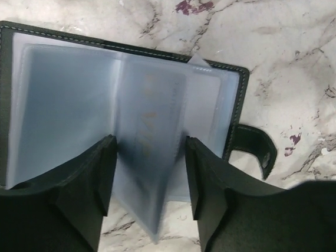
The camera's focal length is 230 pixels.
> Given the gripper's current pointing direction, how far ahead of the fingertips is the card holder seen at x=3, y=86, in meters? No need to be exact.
0.02
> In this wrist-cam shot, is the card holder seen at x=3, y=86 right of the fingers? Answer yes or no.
no
